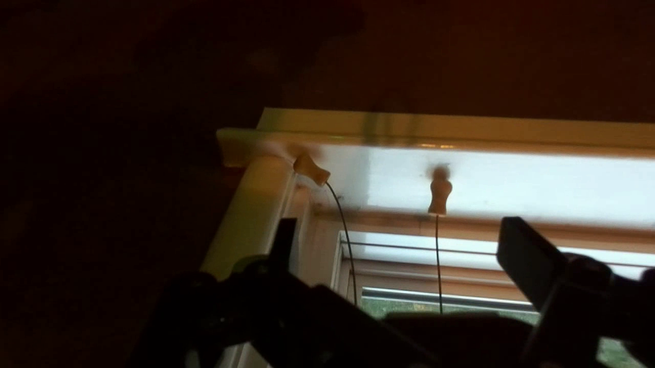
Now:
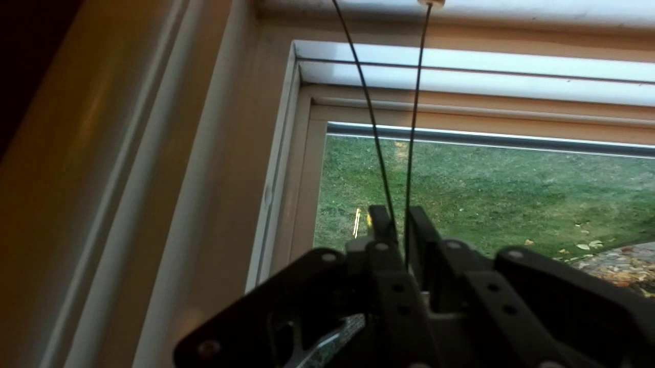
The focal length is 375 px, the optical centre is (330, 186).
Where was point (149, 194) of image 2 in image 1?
hidden
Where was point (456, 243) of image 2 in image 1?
on the gripper
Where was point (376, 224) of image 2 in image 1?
on the gripper
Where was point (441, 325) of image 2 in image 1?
on the gripper
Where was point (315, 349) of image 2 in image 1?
on the gripper
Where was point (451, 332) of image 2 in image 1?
on the gripper
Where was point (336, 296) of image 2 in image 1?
on the gripper
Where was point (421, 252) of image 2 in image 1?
on the gripper
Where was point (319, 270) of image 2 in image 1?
on the gripper
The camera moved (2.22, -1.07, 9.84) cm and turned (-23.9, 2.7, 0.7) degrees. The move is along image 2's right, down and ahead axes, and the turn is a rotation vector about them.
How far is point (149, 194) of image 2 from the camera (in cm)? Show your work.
In image 1: hidden, so can't triangulate
Estimated depth ≈ 16.9 cm
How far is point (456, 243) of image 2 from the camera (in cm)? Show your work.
In image 1: it moves with the camera, so can't triangulate
Estimated depth ≈ 13.0 cm
